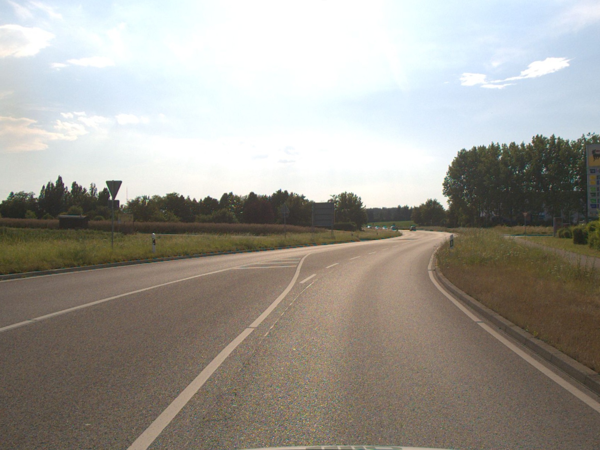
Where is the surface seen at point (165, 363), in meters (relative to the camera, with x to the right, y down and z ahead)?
(-1.46, 1.44, 6.65)

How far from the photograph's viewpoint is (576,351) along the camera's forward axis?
6.81 m

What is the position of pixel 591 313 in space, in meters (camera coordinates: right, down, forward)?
(4.65, 1.35, 9.50)

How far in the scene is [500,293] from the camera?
11.7 m

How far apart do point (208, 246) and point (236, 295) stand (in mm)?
19953

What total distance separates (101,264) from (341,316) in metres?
13.3

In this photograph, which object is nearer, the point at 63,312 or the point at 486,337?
the point at 486,337

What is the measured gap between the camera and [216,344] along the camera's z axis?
771 cm

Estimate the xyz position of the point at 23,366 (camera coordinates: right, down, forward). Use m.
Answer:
(-2.89, 1.41, 6.45)

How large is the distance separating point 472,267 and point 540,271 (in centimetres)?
219

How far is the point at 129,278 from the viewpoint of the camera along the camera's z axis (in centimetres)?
1687

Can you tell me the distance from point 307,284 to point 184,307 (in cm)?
520

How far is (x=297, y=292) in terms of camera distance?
45.4ft

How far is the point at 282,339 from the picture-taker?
824cm

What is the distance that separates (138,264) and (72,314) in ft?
44.3

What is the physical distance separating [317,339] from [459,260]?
14.3 m

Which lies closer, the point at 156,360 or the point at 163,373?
the point at 163,373

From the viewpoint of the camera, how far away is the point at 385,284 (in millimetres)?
15873

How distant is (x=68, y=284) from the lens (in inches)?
588

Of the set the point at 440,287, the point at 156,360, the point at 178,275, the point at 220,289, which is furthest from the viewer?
the point at 178,275

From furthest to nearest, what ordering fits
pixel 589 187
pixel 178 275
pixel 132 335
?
pixel 589 187
pixel 178 275
pixel 132 335

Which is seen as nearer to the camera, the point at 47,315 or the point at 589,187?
the point at 47,315

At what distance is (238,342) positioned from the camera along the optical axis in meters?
7.89
